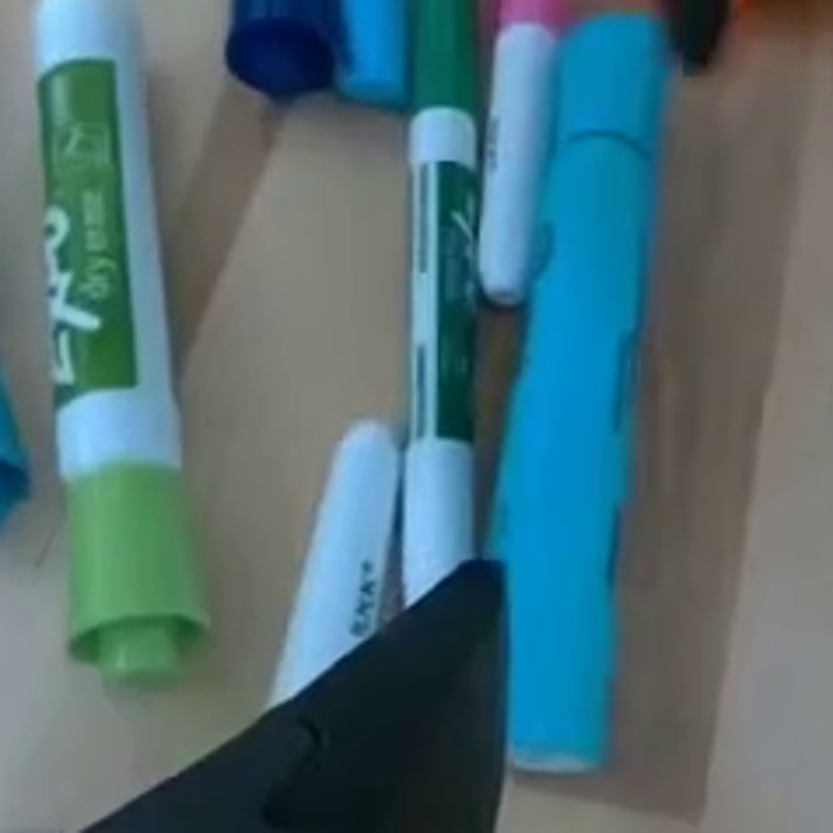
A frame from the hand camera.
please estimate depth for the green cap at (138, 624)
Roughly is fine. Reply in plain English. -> Roughly 0.14 meters.
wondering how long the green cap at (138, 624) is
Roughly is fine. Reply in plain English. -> Around 0.03 meters, longest side.
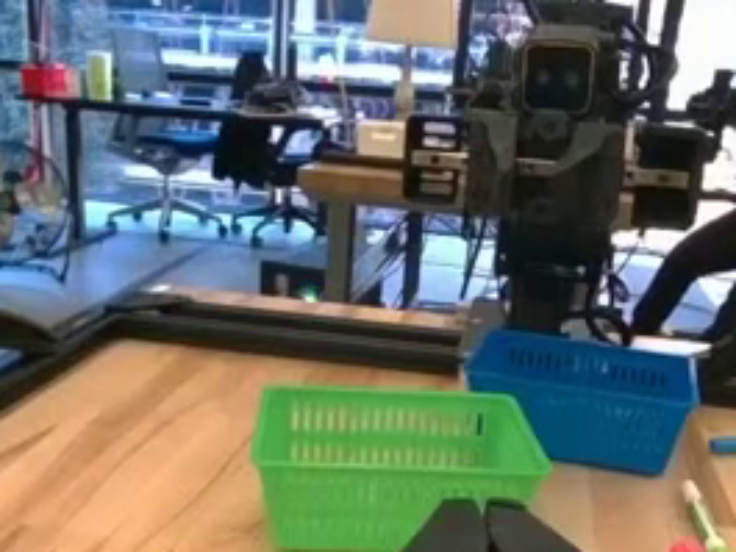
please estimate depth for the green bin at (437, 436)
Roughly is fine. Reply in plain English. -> Roughly 0.55 meters.
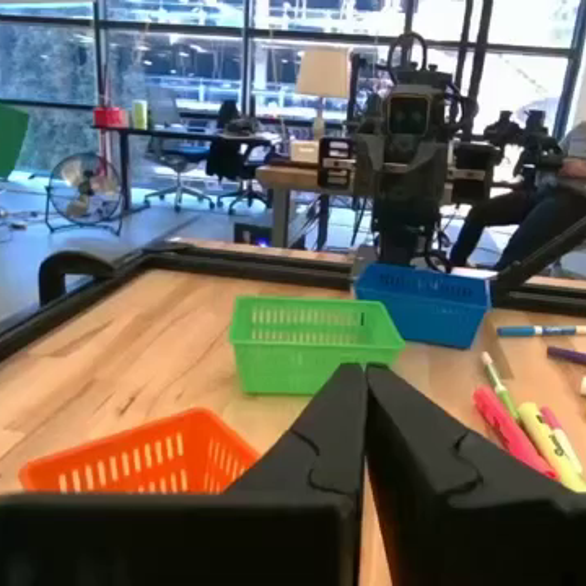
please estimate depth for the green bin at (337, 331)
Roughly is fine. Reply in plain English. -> Roughly 0.55 meters.
